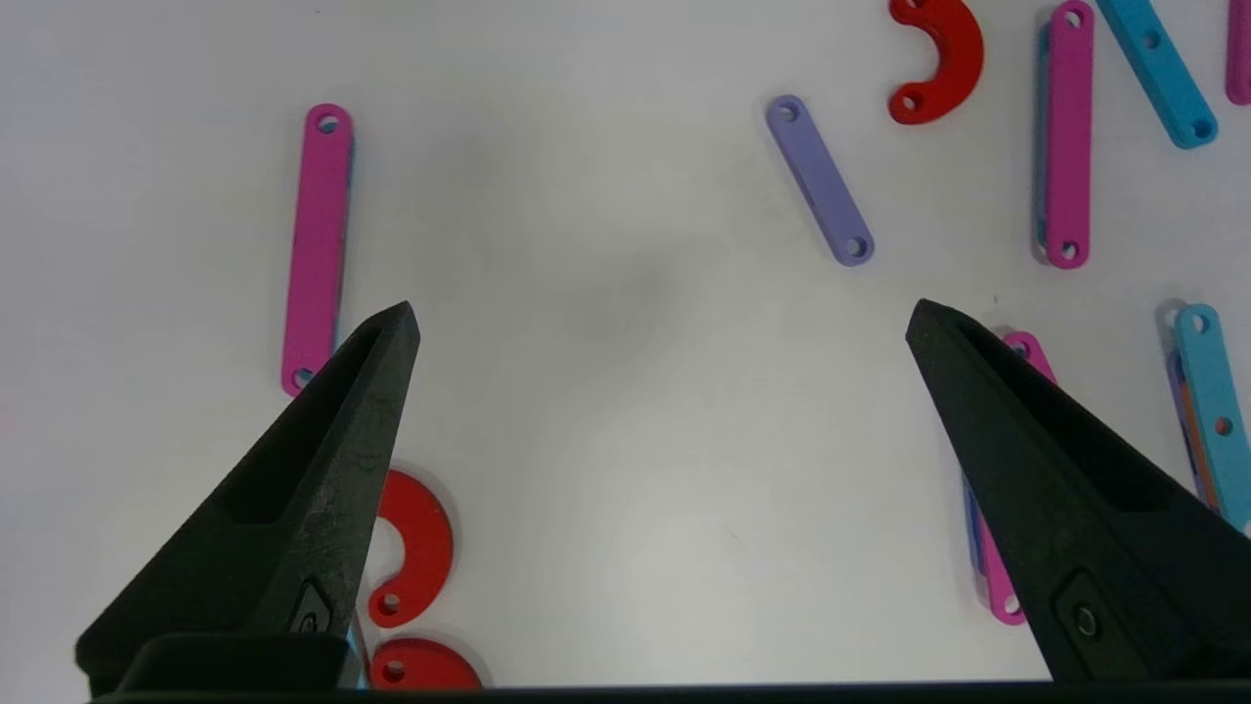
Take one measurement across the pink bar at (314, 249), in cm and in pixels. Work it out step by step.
Physical size ≈ 2.2 cm
Edge pixels: (292, 247), (342, 252)
Size in the image = √((342 − 292)² + (252 − 247)²) = 50 px
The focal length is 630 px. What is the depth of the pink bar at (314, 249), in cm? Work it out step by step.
Depth = focal length × physical size ÷ size in the image = 630 × 2.2 ÷ 50 = 27.7 cm
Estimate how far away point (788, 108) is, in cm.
30.2
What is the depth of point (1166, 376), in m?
0.308
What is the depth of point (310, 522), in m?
0.076
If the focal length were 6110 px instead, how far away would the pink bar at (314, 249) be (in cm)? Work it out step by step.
Depth = focal length × physical size ÷ size in the image = 6110 × 2.2 ÷ 50 = 268.8 cm
